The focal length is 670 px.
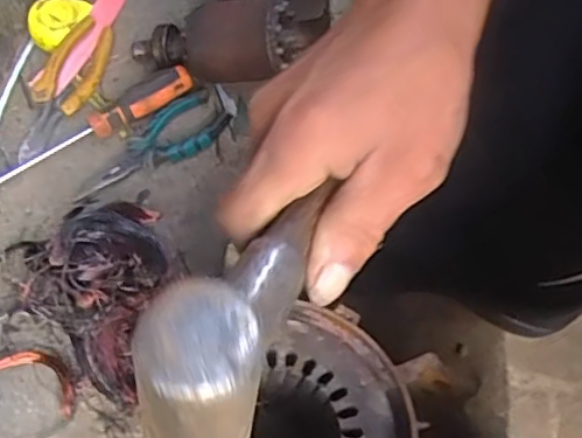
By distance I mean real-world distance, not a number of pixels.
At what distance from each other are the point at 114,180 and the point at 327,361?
28.7 centimetres

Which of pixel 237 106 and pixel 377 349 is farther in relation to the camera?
pixel 237 106

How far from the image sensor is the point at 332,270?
0.879 ft

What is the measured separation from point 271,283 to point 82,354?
34.8 cm

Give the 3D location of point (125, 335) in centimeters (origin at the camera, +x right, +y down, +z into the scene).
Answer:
(-13.9, 9.8, 54.6)

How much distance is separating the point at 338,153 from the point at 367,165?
0.047 feet

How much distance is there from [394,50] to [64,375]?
1.334 ft

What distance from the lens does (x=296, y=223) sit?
0.868ft

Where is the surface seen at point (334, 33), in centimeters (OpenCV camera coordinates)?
(1.7, -7.8, 28.3)

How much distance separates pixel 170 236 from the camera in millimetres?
595

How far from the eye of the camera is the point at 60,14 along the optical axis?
0.655 m

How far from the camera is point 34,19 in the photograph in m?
0.652

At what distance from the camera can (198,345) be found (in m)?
0.193

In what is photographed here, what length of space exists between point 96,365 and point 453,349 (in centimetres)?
30.6

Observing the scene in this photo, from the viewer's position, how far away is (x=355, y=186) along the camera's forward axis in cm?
26.6

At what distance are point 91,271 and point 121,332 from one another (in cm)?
5.7

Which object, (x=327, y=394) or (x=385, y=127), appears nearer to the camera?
(x=385, y=127)

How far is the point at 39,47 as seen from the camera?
0.666 meters

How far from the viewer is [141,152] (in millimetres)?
613

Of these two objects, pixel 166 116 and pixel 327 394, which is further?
pixel 166 116

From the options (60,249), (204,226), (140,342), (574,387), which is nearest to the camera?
(140,342)

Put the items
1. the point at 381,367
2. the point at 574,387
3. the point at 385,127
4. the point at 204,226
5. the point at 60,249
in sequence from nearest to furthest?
the point at 385,127 → the point at 381,367 → the point at 60,249 → the point at 204,226 → the point at 574,387

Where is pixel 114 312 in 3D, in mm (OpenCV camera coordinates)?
(-147, 78, 545)
